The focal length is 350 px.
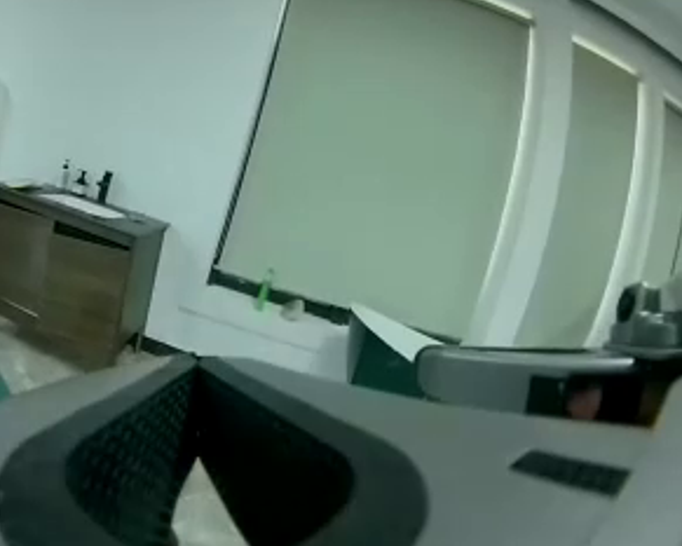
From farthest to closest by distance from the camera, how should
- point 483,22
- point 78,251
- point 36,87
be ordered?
point 483,22
point 36,87
point 78,251

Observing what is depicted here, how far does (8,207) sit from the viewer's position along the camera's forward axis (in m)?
1.067

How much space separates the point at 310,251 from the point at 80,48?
71.64 inches

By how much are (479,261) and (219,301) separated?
1.552 m

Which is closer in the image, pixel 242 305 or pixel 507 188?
pixel 242 305

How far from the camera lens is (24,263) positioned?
3.776 feet

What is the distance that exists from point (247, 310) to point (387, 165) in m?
1.124

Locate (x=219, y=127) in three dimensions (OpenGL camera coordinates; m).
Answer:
(-0.589, 0.737, -1.630)

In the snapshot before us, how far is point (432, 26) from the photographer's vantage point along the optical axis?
190.2 cm

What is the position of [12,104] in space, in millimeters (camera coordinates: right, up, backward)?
(-1887, 946, -1303)

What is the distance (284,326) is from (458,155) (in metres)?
1.383

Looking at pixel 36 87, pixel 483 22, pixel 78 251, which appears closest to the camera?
pixel 78 251

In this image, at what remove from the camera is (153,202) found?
64.79 inches

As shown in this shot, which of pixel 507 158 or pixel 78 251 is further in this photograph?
pixel 507 158

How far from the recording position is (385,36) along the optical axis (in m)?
1.855

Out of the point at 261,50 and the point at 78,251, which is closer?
the point at 78,251

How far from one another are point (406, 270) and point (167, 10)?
2.033 metres

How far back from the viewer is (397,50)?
1.889 m

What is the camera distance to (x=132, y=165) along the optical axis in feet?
5.154

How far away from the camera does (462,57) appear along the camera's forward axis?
198.6 cm

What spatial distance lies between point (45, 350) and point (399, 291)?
1.952m

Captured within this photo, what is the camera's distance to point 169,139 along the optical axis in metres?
1.585

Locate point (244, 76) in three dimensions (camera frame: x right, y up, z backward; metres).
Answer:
(-0.439, 1.009, -1.599)
